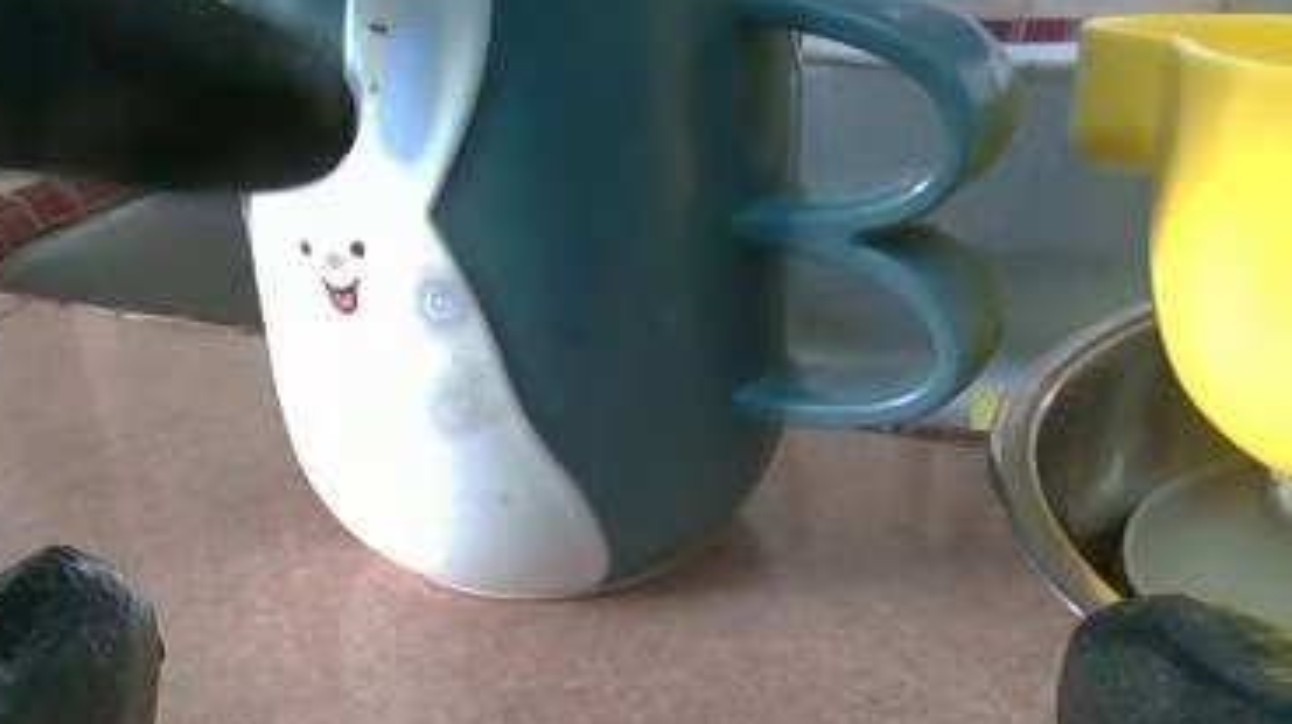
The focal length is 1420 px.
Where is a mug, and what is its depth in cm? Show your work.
Pixel: (533, 372)
Opposite edges: (256, 271), (1010, 116)
Span in the image = sqrt((1010 - 256)^2 + (271 - 116)^2) = 770 px
Real span: about 9.6 cm
Depth = focal length * real span / span in the image = 1420 * 9.6 / 770 = 17.7 cm
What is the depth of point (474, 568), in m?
0.204
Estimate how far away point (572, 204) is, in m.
0.169
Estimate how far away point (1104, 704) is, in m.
0.095
